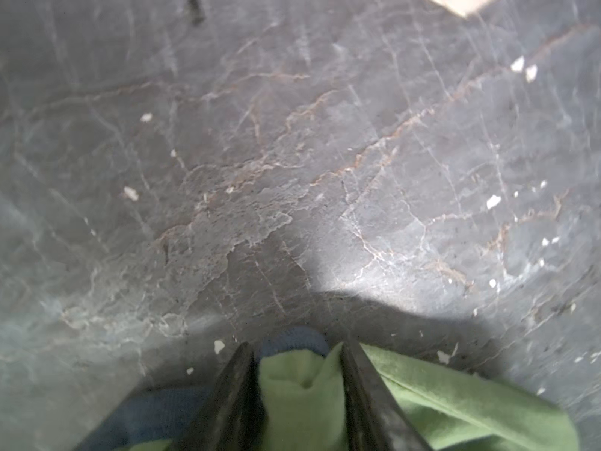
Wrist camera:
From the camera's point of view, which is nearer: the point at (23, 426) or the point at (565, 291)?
the point at (23, 426)

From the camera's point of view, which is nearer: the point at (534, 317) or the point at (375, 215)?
the point at (375, 215)

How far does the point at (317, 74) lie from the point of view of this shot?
3.7 inches

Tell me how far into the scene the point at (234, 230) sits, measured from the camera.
4.0 inches

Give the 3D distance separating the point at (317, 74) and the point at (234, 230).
2.5 inches

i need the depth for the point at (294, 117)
3.8 inches

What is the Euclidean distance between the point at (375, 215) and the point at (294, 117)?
2.0 inches

